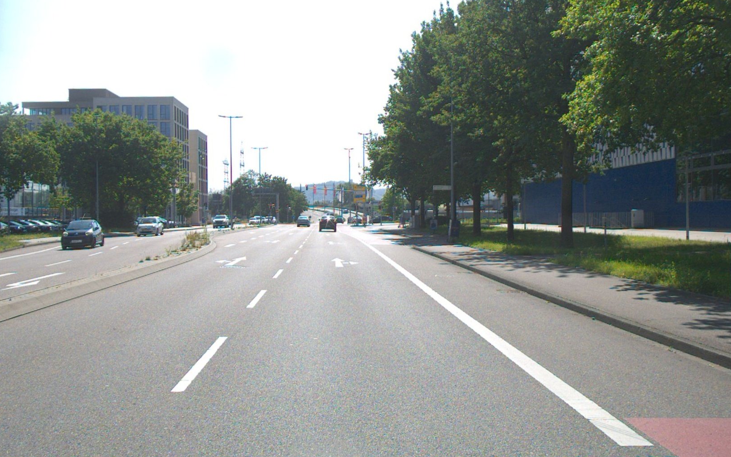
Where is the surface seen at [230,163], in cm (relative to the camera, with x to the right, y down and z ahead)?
(-1277, -588, 6803)

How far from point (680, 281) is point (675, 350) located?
6.71 m

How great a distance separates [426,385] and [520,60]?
28.9m

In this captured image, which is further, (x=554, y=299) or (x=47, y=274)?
(x=47, y=274)

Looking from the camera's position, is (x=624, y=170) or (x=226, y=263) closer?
(x=226, y=263)

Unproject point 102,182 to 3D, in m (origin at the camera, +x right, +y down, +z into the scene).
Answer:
(-23.99, -3.97, 65.45)

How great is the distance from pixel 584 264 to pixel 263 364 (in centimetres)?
1401

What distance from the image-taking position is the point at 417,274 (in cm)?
1966

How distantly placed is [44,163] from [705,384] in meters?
47.7

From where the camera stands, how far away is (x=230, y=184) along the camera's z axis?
68.0m

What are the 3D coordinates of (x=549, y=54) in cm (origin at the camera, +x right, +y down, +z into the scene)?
(708, -640, 2799)

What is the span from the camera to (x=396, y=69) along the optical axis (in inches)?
2093

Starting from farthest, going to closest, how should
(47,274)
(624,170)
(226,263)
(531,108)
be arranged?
(624,170) → (531,108) → (226,263) → (47,274)

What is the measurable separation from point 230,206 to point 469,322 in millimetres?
58875

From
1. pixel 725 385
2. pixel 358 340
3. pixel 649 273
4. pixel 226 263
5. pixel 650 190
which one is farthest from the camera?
pixel 650 190

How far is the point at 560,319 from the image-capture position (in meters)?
11.4

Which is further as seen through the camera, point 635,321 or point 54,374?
point 635,321

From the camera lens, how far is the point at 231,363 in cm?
772

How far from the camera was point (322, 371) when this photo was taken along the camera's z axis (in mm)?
7500

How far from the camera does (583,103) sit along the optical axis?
16469 mm

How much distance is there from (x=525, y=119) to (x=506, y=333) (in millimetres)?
24306

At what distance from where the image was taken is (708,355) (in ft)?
27.2

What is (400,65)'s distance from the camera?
53870mm
